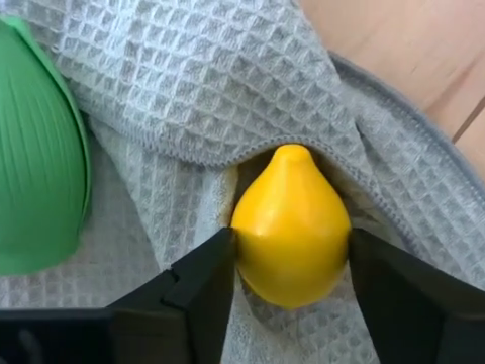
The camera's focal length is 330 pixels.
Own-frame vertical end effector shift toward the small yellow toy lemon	up
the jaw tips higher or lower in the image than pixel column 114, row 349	higher
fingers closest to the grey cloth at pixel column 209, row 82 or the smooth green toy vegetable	the grey cloth
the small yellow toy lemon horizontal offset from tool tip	left: 2mm
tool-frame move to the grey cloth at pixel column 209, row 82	left: 27mm / up: 50mm / forward: 11mm
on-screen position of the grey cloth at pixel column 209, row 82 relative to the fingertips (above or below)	above
